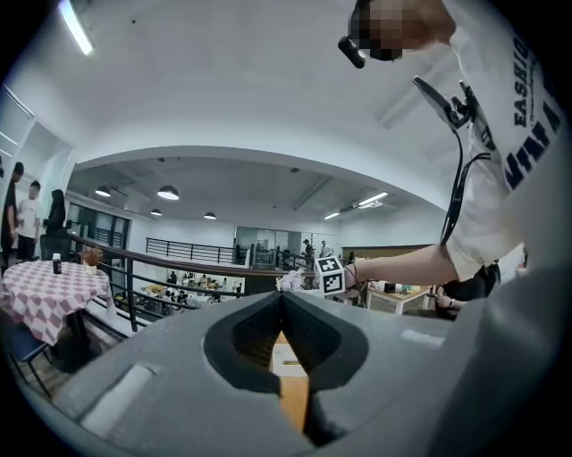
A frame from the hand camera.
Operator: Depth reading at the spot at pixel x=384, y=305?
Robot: Maybe 4.0 feet.
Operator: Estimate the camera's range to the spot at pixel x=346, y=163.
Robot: Looks like 4.8 feet.
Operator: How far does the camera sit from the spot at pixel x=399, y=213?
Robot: Somewhere near 13.4 feet.
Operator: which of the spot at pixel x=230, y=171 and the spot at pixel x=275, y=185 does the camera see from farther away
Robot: Looks like the spot at pixel x=275, y=185.
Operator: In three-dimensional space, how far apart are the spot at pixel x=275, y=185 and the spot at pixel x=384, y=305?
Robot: Approximately 15.1 feet.
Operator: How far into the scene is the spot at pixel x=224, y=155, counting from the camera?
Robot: The depth is 4.4 feet.
